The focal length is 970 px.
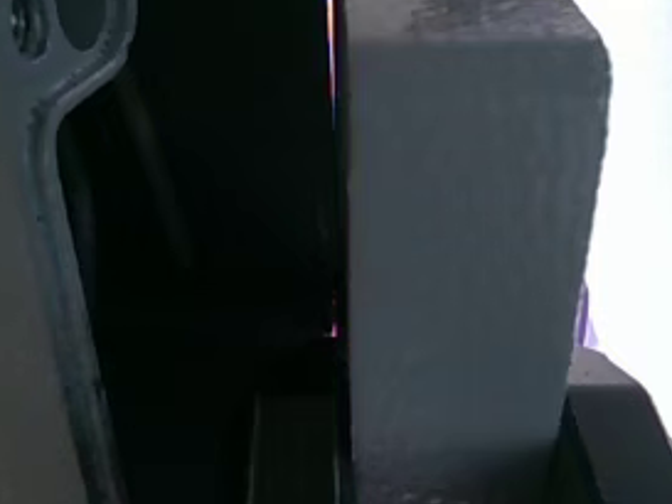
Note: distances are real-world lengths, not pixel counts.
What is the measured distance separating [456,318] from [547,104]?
1.5cm

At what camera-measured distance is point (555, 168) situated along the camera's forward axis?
6.2 cm

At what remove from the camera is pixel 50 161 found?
64mm

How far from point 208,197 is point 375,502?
0.065 meters

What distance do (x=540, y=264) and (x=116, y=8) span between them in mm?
34

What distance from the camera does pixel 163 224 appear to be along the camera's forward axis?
13.3 cm

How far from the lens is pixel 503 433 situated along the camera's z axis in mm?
70

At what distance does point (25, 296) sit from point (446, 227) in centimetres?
3.0

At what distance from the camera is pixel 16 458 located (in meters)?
0.072

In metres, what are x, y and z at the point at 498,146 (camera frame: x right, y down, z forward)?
(0.010, -0.007, 0.062)

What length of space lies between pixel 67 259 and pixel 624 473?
0.041 metres

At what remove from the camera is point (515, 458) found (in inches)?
2.79

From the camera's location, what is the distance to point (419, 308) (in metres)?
0.066

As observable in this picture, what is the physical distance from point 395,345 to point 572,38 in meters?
0.023

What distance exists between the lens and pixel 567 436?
0.072 metres

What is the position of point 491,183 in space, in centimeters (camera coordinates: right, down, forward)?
(1.0, -0.4, 6.3)

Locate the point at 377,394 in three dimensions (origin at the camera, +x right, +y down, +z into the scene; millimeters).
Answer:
(3, 10, 68)

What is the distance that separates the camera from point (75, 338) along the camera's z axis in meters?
0.069
